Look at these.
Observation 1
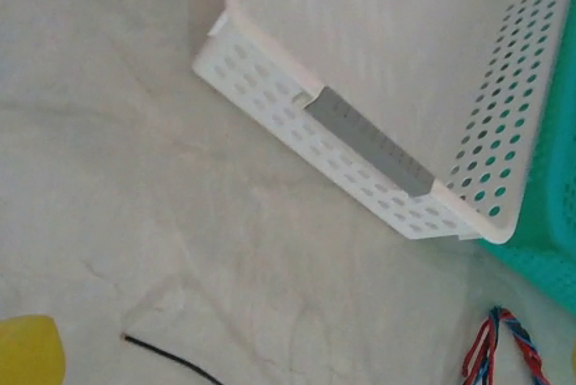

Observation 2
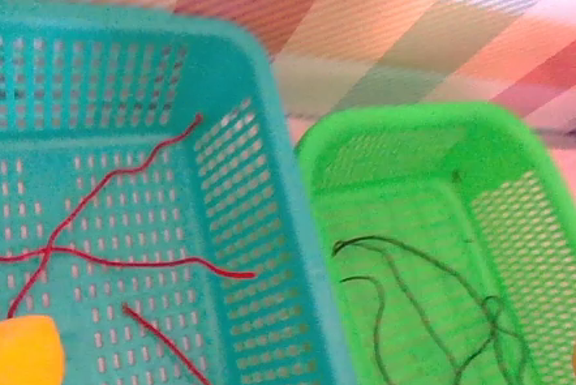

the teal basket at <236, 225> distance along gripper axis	22 cm
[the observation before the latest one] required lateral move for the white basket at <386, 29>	right
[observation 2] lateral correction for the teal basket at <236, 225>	left
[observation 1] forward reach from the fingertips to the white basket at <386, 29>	34 cm
